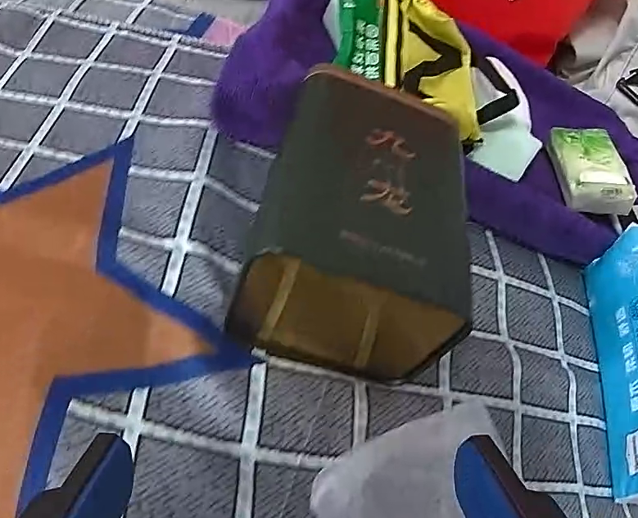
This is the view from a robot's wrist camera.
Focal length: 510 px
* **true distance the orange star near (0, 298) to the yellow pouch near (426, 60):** 267 millimeters.
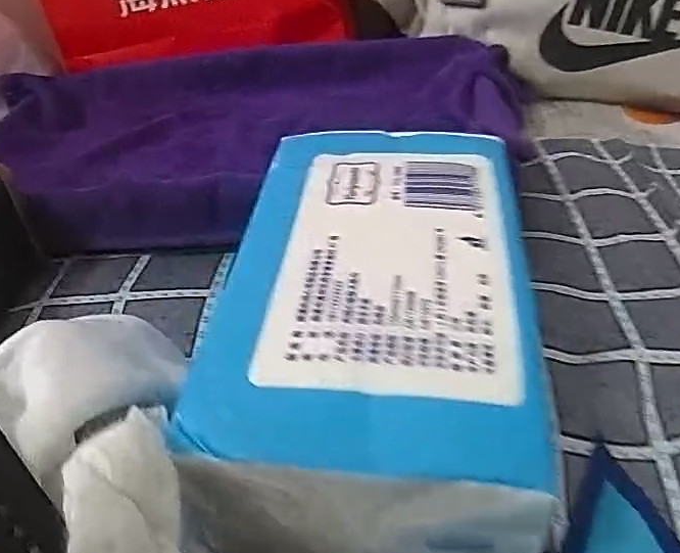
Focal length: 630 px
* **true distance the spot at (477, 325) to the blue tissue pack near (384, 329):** 23 millimeters.
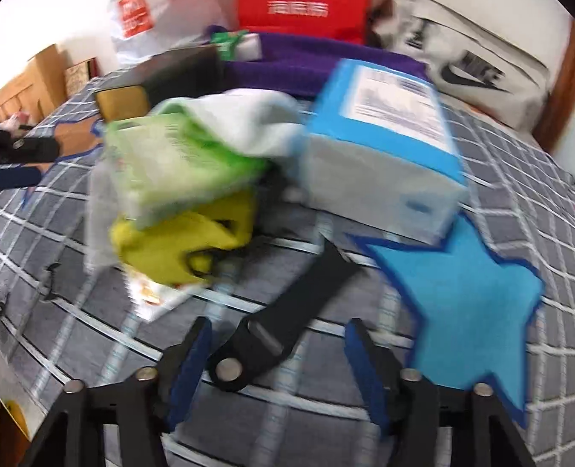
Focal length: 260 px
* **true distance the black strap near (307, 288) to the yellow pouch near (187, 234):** 63 millimeters.
